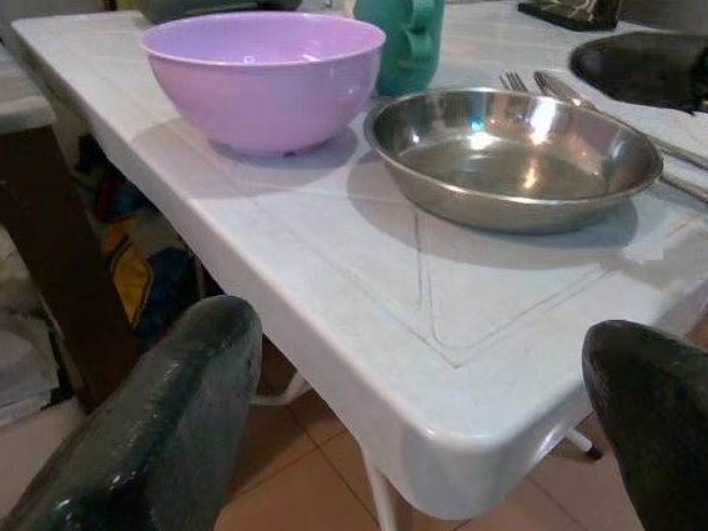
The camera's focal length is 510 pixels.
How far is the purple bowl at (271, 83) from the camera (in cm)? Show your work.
True span ≈ 12.0 cm
Endpoints: (159, 83), (373, 83)
Span in the image = 373 − 159 = 214 px
Distance = focal length × true span ÷ span in the image = 510 × 12.0 ÷ 214 = 28.6 cm
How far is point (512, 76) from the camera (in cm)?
45.4
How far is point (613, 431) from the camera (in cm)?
8.9
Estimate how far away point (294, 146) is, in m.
0.30
